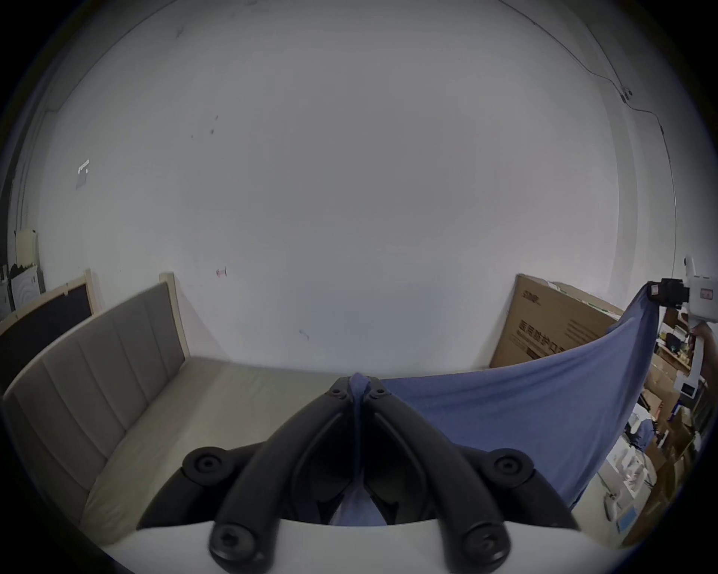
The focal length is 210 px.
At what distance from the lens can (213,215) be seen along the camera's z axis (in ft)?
2.051

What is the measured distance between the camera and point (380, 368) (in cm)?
87.1

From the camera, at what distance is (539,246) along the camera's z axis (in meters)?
0.784

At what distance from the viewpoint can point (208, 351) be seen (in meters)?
0.777

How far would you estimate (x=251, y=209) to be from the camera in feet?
2.098

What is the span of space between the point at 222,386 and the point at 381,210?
0.874 meters

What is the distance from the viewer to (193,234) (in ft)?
2.077

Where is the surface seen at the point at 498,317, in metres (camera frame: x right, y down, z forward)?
(0.662, 0.142, 0.869)

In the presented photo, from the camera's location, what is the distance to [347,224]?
0.693 meters

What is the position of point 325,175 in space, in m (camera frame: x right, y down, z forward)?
(-0.113, -0.375, 0.635)

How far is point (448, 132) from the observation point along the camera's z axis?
61.4 cm

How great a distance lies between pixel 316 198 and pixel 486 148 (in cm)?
71.0

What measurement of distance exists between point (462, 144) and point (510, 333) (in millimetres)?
859

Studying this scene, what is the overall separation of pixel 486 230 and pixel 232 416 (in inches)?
45.39

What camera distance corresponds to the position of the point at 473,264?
777mm

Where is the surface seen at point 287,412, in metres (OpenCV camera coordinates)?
(-0.239, 0.411, 0.599)

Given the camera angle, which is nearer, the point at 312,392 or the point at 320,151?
the point at 320,151

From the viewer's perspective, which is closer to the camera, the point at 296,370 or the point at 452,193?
the point at 452,193

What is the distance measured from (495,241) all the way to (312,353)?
0.888 m

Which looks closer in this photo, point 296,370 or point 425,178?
point 425,178

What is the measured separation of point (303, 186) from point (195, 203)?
1.409ft
